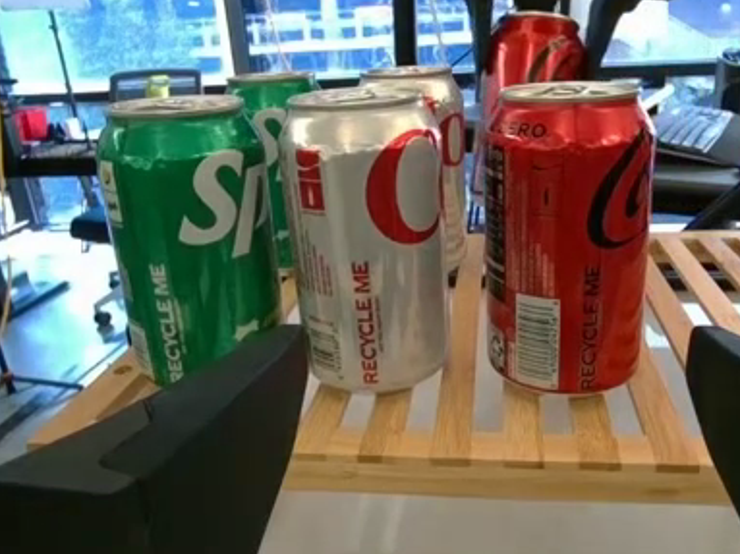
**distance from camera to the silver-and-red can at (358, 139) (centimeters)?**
Roughly 22.7 cm from the viewpoint.

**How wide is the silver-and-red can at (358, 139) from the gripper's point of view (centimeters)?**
Probably around 5.8 cm.

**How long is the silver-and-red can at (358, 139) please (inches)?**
It's 4.8 in long.

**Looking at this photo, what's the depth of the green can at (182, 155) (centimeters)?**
23.3 cm from the camera.

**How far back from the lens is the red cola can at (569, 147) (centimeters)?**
21.7 cm or so.

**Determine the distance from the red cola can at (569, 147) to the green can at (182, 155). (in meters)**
My estimate is 0.141 m.

